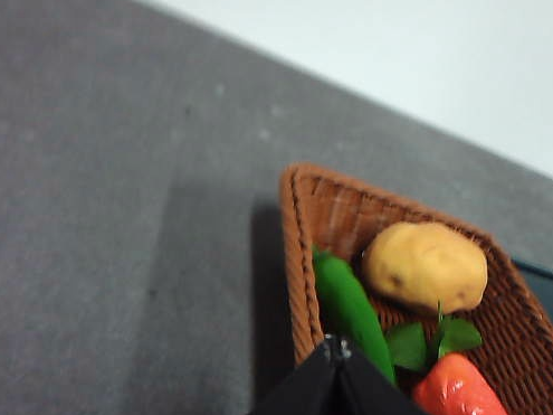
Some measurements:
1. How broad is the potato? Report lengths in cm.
8.7 cm wide.
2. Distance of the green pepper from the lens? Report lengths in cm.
Depth: 29.8 cm.
